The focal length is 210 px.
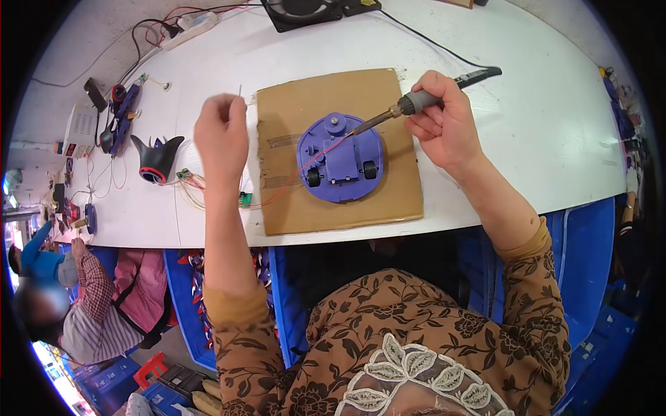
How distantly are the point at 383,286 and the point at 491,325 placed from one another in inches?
7.82

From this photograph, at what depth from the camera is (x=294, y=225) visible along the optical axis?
0.948ft

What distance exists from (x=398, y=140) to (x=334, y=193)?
0.112 meters

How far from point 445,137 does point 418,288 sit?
0.275 metres

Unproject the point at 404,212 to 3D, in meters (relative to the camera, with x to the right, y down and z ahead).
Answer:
(0.095, 0.003, 0.273)

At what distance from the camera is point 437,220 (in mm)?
273

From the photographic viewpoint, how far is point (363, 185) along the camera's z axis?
0.261 m

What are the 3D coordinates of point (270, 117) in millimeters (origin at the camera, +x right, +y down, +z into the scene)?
(-92, -136, 282)

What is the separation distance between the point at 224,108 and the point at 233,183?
9.6 cm

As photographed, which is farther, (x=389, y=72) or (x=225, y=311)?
(x=389, y=72)

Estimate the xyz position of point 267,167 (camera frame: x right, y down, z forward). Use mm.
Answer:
(-91, -60, 285)

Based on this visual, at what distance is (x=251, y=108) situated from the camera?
11.26 inches

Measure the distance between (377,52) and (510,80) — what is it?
0.271m

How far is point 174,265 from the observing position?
0.520 meters

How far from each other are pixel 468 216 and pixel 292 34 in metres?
0.411

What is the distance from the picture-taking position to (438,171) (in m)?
0.267

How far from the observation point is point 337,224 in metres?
0.282

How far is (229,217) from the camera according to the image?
21.8 centimetres

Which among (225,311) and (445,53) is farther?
(445,53)

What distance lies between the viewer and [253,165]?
11.43 inches
